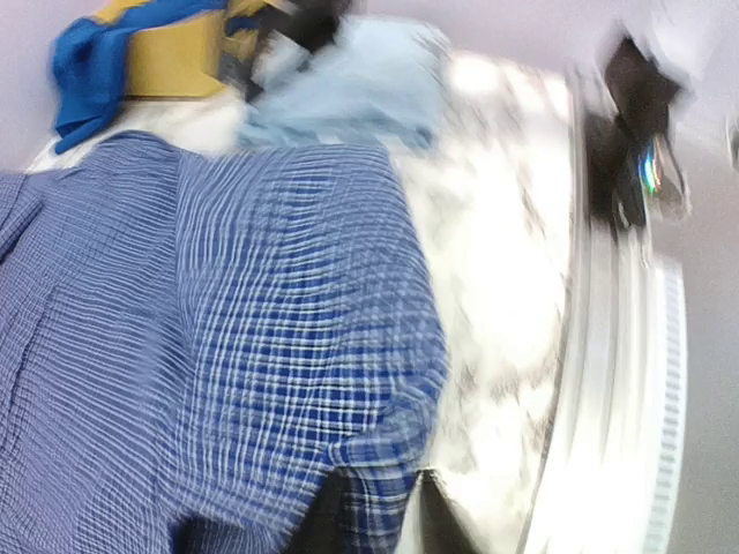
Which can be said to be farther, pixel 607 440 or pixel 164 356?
pixel 164 356

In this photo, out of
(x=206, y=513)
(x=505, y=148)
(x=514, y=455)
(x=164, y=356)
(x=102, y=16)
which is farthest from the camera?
(x=102, y=16)

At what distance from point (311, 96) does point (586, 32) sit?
1.337 ft

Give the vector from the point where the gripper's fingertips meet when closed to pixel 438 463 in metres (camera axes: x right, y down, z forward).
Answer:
(0.039, 0.062, 0.138)

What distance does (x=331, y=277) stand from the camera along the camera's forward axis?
0.272 metres

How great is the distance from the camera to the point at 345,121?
0.354 metres

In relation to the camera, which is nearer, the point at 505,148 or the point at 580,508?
the point at 580,508

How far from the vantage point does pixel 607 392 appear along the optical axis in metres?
0.246

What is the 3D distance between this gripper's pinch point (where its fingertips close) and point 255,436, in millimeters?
154

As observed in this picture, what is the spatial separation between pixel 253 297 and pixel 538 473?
231 millimetres

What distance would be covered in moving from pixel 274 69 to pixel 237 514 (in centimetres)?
30.4

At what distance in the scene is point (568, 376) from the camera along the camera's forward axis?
0.833 ft

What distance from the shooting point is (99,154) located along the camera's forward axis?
0.383m

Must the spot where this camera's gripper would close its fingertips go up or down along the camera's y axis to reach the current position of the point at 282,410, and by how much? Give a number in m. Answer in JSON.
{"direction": "down", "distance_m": 0.026}

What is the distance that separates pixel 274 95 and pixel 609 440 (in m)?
0.439

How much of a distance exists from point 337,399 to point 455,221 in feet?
0.570

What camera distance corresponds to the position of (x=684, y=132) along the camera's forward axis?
38.8 centimetres

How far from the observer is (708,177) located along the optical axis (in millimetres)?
350

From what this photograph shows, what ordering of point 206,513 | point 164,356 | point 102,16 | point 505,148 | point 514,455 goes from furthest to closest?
point 102,16, point 505,148, point 164,356, point 514,455, point 206,513

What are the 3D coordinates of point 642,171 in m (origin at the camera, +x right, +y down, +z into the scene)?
(0.271, -0.116, 0.322)

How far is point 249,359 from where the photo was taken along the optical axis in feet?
0.806

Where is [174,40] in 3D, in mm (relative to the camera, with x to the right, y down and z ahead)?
(-228, -275, 340)

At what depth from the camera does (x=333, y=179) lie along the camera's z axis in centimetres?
31.2

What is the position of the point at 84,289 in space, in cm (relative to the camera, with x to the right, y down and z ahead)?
(-27.5, 0.4, 29.6)

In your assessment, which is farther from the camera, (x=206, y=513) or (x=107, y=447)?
(x=107, y=447)

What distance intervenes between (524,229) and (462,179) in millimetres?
73

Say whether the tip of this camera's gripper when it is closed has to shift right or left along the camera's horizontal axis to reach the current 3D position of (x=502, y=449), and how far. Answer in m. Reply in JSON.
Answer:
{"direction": "right", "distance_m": 0.082}
